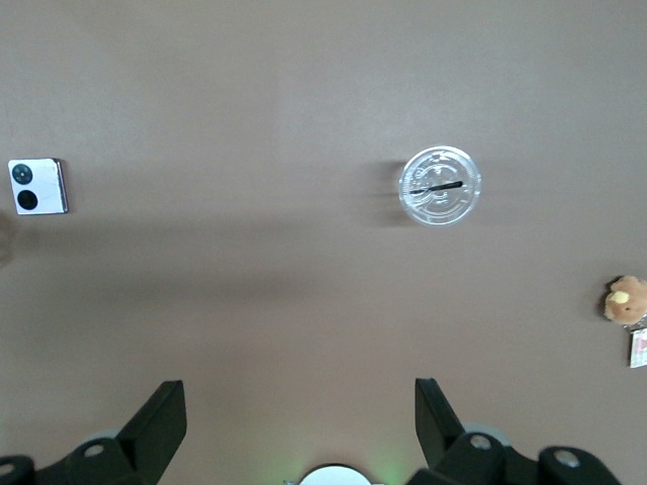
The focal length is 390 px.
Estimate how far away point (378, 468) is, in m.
0.719
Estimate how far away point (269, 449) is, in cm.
71.5
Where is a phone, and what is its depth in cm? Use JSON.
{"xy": [37, 187], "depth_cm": 60.7}
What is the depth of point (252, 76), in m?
0.582
